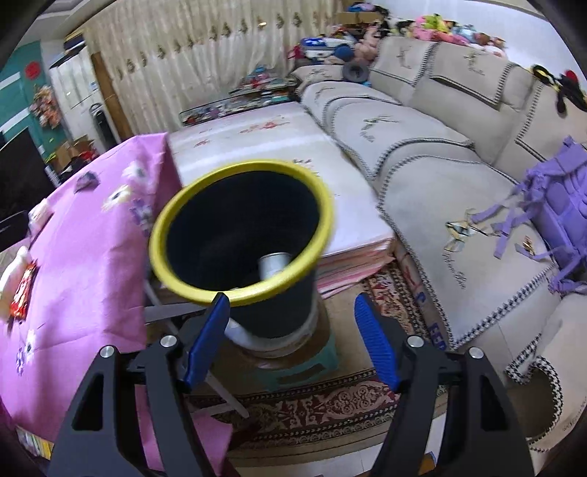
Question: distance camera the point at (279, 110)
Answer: ~186.3 centimeters.

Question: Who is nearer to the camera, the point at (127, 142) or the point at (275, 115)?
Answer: The point at (127, 142).

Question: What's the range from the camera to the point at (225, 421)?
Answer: ~59.2 centimeters.

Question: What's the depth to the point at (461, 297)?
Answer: ~42.9 centimeters.

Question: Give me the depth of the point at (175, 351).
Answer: ~6.7 centimeters.

